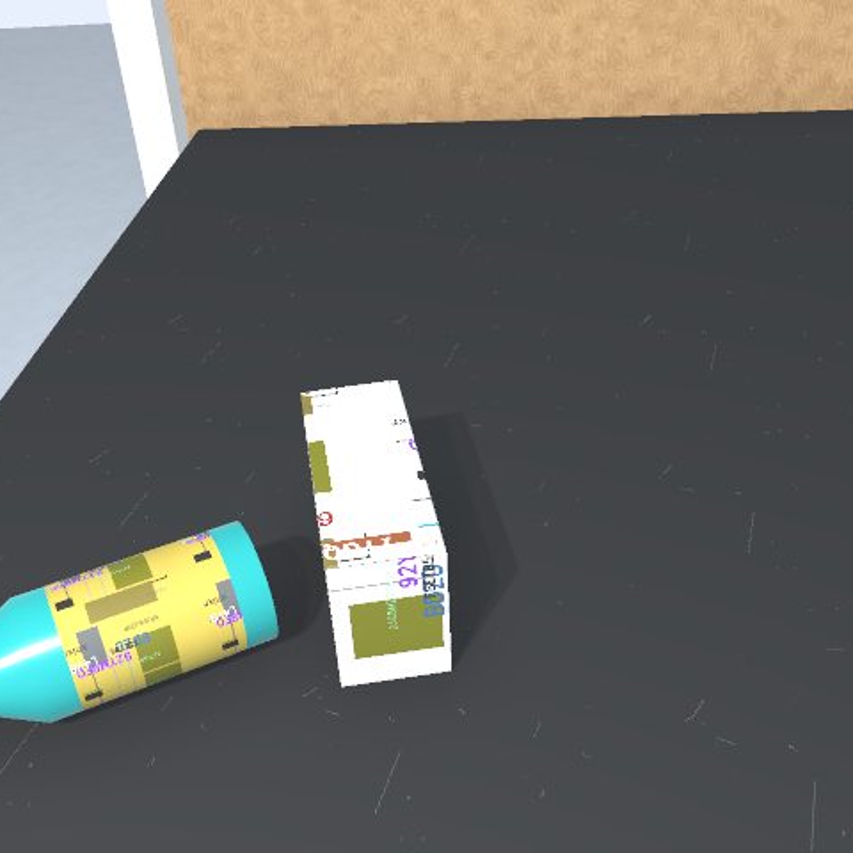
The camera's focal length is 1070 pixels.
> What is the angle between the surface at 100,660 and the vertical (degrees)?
~22 deg.
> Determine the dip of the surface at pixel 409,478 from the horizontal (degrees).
~0 deg.
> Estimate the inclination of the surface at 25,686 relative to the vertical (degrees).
~19 deg.
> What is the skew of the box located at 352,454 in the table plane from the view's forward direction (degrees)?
~8 deg.
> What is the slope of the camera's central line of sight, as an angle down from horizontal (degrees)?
~36 deg.
